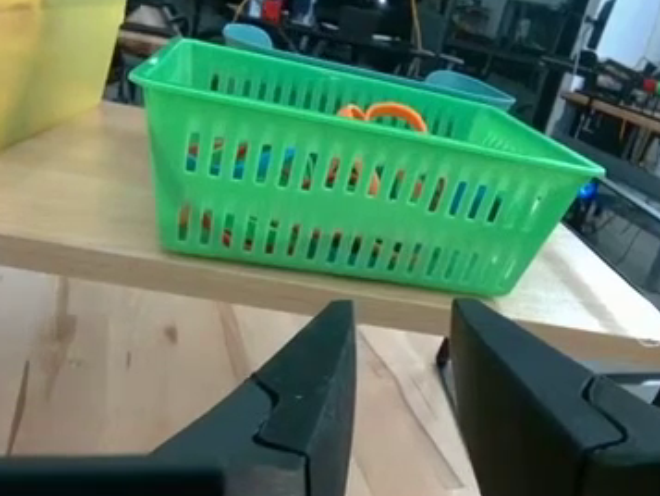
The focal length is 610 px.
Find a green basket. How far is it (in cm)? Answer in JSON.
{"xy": [302, 189], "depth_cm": 19.2}
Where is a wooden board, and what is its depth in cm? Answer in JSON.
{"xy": [43, 210], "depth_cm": 21.4}
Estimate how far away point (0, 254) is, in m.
0.192
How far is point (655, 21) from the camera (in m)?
3.870
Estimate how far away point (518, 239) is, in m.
0.211
